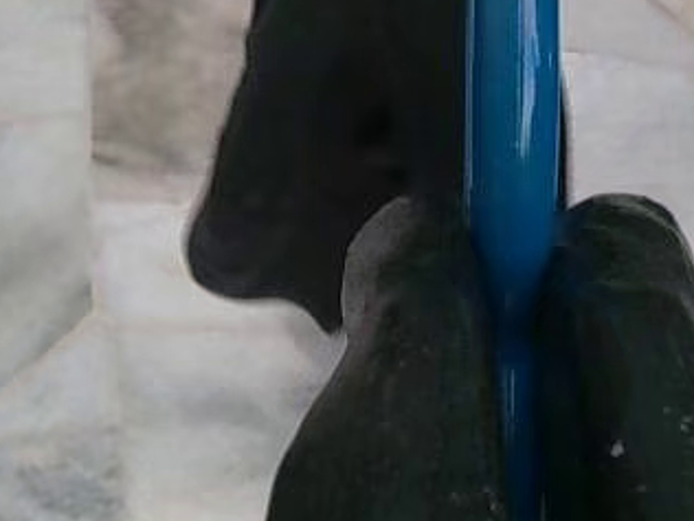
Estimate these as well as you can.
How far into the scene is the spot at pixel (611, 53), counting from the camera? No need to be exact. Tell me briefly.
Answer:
The depth is 886 mm.
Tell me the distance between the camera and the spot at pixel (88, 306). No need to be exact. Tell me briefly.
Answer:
Close to 800 mm.
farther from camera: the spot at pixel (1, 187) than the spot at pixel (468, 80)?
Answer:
Yes
